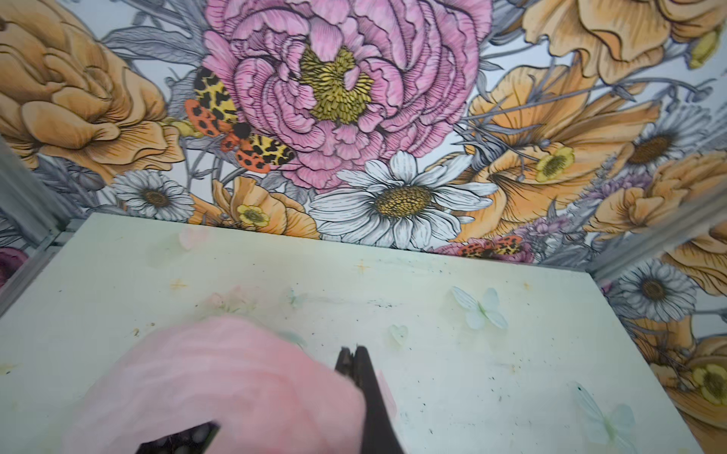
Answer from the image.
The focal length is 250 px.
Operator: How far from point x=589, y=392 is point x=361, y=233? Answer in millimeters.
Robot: 486 millimeters
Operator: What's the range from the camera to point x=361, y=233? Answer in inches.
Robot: 21.1 inches
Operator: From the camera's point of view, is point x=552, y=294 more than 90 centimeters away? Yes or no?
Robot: No
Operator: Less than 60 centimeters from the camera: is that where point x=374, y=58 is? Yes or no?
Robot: Yes
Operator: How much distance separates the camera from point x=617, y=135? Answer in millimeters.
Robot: 397 millimeters
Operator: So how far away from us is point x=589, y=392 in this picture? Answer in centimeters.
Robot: 44.9 centimeters
